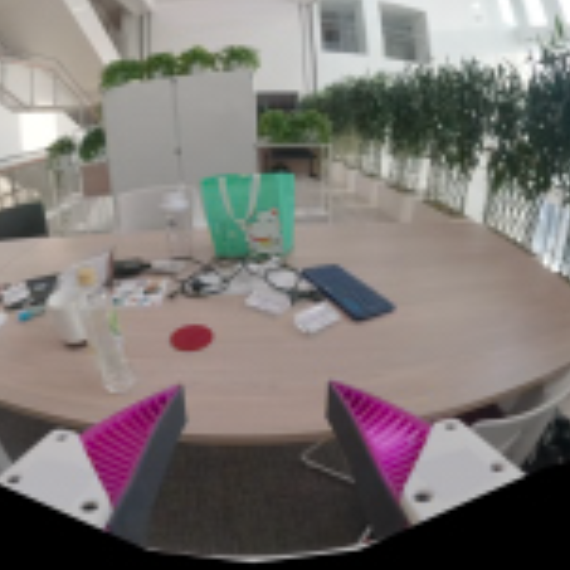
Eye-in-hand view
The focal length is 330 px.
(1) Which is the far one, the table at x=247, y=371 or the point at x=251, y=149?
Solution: The point at x=251, y=149.
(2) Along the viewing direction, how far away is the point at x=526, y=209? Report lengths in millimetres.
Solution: 1920 millimetres.
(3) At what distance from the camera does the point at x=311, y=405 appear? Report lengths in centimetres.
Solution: 49.6 centimetres.
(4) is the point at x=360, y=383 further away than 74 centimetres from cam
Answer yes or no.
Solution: No.
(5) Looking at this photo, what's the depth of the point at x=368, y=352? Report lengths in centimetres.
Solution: 61.2 centimetres.
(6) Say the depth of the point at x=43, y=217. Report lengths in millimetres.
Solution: 1582 millimetres.
